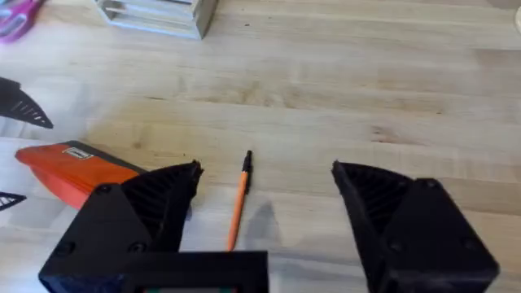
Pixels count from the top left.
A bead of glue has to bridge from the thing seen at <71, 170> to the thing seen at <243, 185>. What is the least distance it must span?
0.14 m
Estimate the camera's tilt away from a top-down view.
18°
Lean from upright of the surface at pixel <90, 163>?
33°
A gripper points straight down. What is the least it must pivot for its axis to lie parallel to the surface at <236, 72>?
90°
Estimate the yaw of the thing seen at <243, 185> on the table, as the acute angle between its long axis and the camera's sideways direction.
80°
